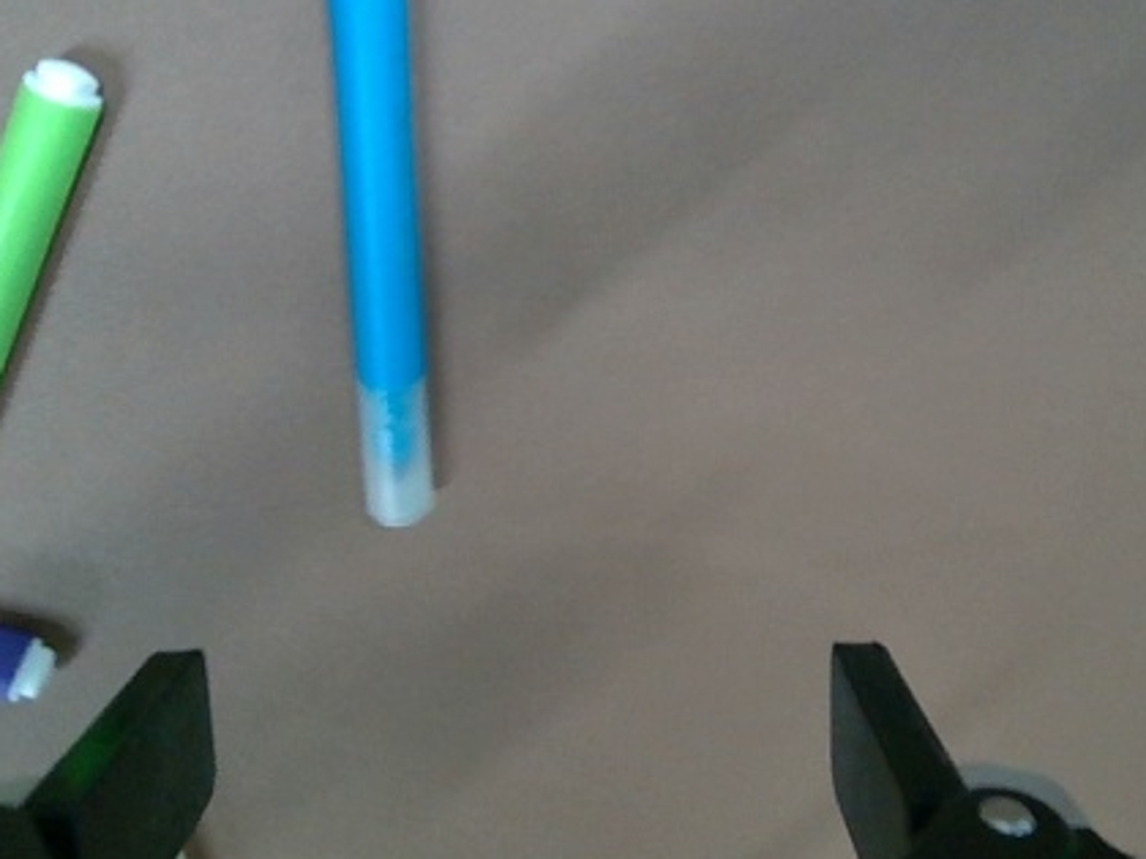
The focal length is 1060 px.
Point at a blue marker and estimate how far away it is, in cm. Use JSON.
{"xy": [380, 224], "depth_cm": 22.8}
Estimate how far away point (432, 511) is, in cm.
26.6
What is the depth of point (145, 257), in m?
0.24
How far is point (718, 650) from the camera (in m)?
0.29
